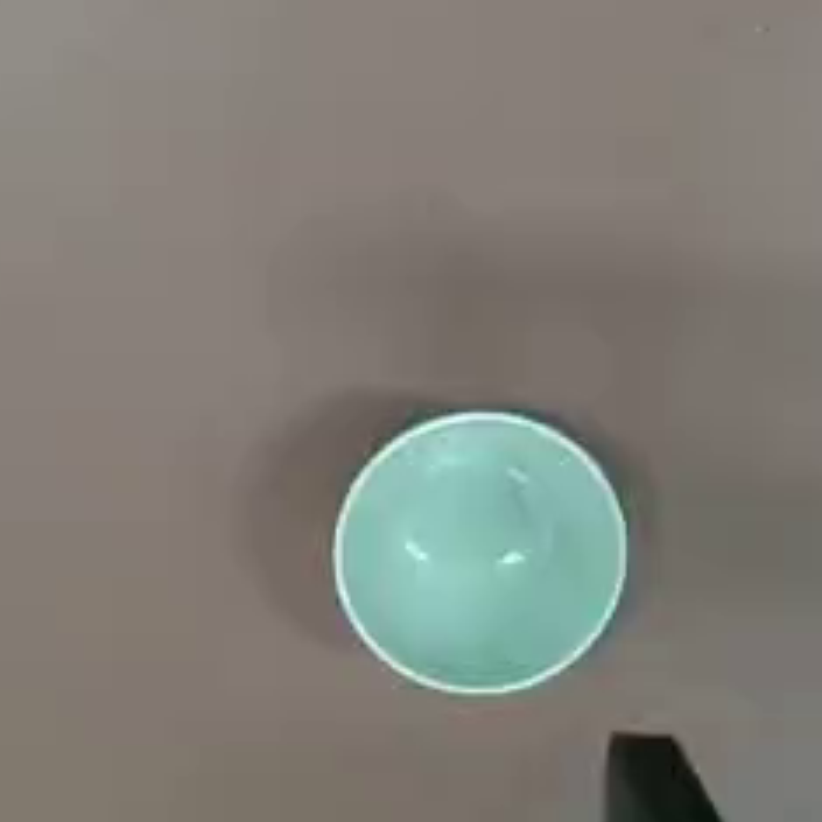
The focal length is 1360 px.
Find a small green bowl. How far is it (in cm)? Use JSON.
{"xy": [477, 533], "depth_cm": 59.4}
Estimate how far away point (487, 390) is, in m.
0.604
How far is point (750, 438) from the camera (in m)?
0.604
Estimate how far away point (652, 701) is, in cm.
62.1
